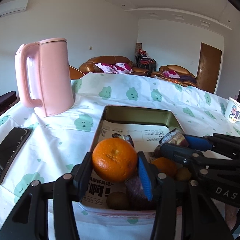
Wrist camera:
Input: I'm trying to figure out if the point at (x=36, y=146) or the point at (x=87, y=124) is closer to the camera. Which?
Output: The point at (x=36, y=146).
Input: What depth does the camera see the paper-lined tin @ (x=137, y=111) at (cm)? Roughly is fine. Say it as you would aloud.
Output: Twenty-four centimetres.
Input: how far away is the point at (x=95, y=75) from the camera in this shot
Measure in cm. Roughly is fine. Say it as you would aloud.
Output: Forty-one centimetres.
Input: I need to know which of the point at (x=76, y=185) and the point at (x=109, y=74) is farther from the camera.
Output: The point at (x=109, y=74).
Input: Is the point at (x=74, y=194) located more distant from the camera compared to the point at (x=154, y=141)? Return a boolean.
Output: False
